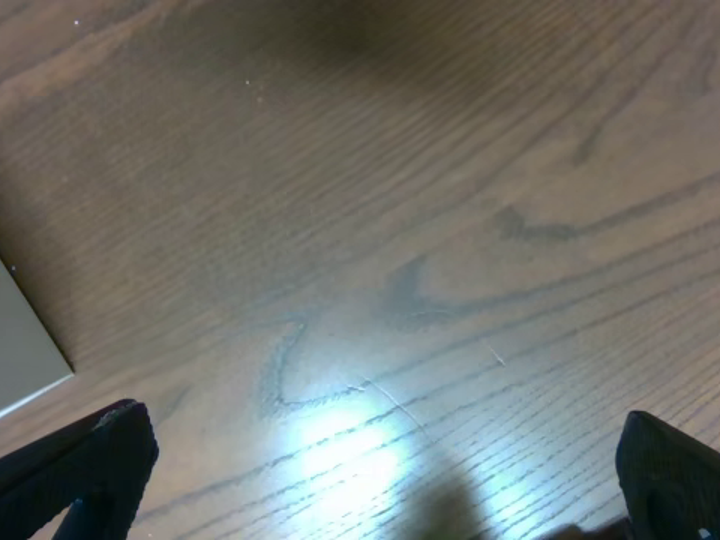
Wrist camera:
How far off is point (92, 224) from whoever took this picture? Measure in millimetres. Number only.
283
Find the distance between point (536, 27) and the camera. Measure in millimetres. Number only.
256
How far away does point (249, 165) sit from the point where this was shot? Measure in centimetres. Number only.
27.4
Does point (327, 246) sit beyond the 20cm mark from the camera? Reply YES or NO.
YES
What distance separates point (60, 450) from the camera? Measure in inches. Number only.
2.8
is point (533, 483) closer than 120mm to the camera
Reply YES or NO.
NO
